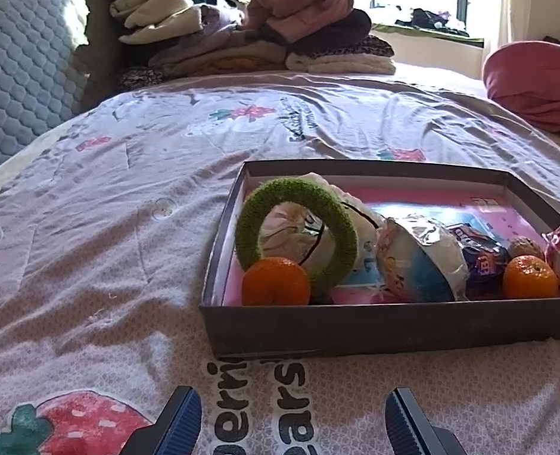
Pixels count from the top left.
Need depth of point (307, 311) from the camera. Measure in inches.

About 7.1 in.

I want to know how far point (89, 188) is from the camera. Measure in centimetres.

About 40.9 cm.

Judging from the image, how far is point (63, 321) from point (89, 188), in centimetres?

About 23.4 cm.

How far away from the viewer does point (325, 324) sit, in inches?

About 7.2 in.

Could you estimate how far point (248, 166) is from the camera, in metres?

About 0.380 m.

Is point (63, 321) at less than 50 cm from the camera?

Yes.

